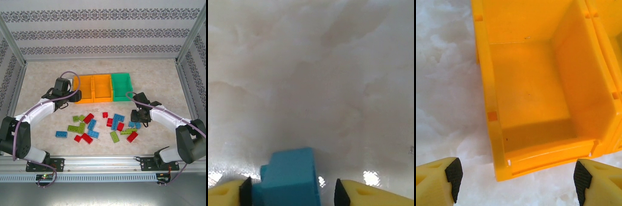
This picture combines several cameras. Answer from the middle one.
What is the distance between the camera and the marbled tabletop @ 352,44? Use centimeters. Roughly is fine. 11cm
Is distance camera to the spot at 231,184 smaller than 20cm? yes
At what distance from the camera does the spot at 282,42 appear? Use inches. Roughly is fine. 4in
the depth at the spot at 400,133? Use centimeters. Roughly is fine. 11cm
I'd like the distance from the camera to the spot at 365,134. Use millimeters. 113mm
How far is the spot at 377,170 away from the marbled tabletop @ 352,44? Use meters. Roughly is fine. 0.06m
